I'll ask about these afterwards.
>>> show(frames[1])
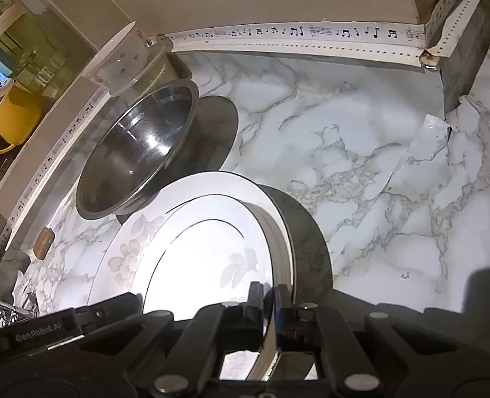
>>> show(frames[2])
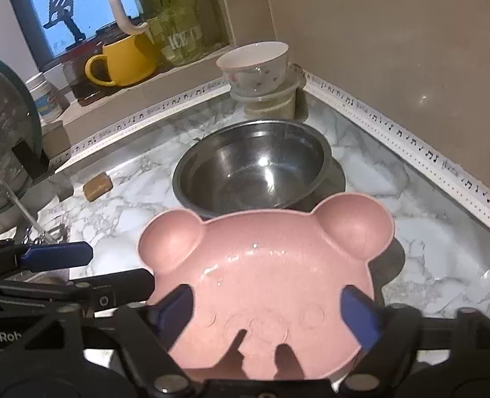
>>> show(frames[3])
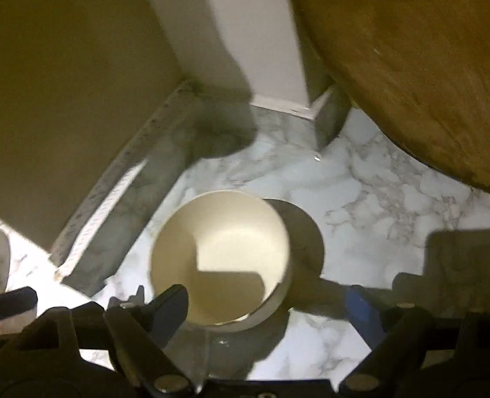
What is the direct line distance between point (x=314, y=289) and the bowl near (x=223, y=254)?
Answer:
8.4 cm
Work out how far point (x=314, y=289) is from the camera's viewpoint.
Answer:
25.2 cm
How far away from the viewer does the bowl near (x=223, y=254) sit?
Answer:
27.9 cm
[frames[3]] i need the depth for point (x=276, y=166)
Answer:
33.8 cm
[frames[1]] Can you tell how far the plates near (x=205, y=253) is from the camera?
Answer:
21.8 cm
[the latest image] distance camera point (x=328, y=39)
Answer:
23.2 cm
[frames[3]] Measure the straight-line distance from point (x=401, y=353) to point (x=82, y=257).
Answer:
29.8 cm
